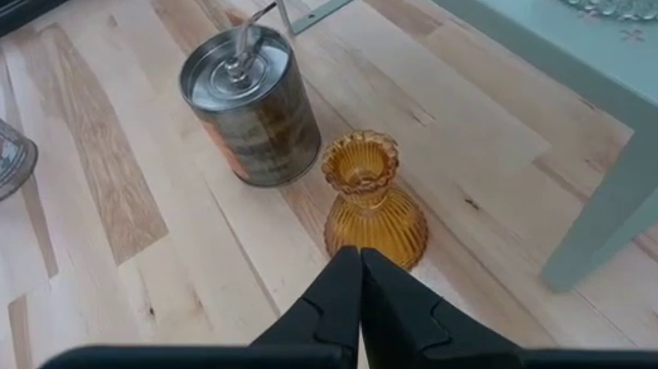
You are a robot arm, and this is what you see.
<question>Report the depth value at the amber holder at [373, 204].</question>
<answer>0.218 m</answer>
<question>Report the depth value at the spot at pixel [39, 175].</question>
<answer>0.370 m</answer>
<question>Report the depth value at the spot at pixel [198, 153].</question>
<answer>0.346 m</answer>
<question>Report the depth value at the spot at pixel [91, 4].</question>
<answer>0.507 m</answer>
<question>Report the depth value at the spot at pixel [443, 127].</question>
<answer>0.313 m</answer>
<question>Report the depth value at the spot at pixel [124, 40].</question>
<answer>0.452 m</answer>
